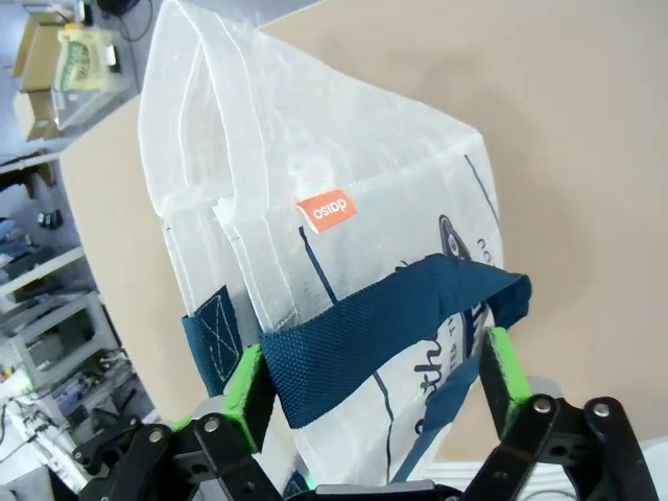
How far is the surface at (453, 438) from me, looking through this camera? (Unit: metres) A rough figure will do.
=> About 0.43 metres
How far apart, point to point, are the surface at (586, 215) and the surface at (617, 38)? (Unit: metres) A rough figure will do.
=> About 0.19 metres
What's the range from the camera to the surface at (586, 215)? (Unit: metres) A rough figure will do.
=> About 0.32 metres
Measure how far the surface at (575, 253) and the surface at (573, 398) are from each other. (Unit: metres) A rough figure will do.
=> About 0.19 metres
